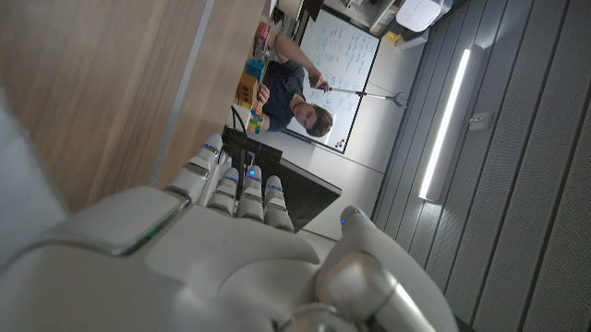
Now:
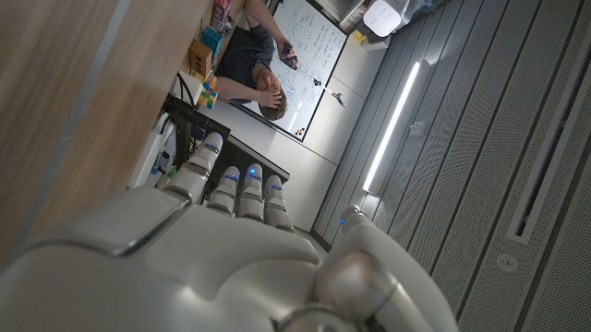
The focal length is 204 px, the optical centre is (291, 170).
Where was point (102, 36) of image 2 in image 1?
[179, 82]
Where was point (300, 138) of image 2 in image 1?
[341, 150]
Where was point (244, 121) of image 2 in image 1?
[286, 141]
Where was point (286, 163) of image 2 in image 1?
[331, 177]
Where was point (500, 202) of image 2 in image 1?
out of view
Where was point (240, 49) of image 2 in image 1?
[277, 74]
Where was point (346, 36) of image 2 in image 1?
[379, 39]
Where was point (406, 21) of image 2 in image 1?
[447, 9]
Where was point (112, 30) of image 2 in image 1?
[186, 76]
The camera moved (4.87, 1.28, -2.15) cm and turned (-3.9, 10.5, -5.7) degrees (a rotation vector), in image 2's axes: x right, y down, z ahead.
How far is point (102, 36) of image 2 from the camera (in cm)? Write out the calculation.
Same point in image 1: (179, 82)
Lens distortion: small, but non-square pixels can throw off triangulation
Estimated depth ≈ 22.4 cm
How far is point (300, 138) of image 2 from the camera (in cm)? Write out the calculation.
Same point in image 1: (341, 150)
Lens distortion: small
With the camera's turn undone = (341, 150) rotated by (3.9, -10.5, 5.7) degrees = (305, 140)
Shift in x = 305 - 300 = 5 px, too small to triangulate
Estimated depth ≈ 220.3 cm
